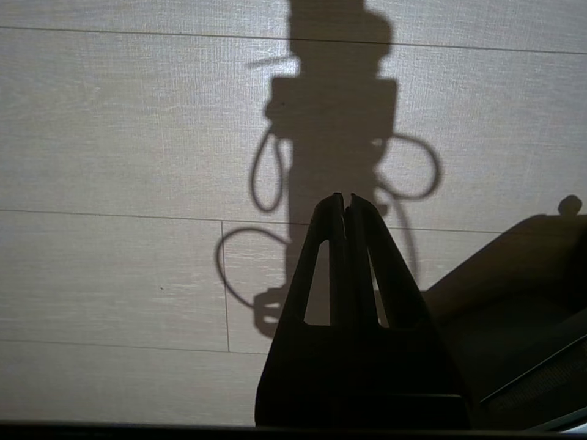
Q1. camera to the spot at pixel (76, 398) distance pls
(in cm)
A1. Looks like 60.8 centimeters.

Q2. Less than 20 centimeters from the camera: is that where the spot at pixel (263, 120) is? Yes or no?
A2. no

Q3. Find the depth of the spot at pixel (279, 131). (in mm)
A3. Close to 429 millimeters.

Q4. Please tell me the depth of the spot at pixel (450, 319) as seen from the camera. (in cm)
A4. The camera is 50.4 centimeters from the spot at pixel (450, 319).

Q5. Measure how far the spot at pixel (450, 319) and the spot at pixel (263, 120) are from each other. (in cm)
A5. ~34.1 centimeters

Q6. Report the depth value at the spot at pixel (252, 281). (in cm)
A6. It's 50.4 centimeters away.

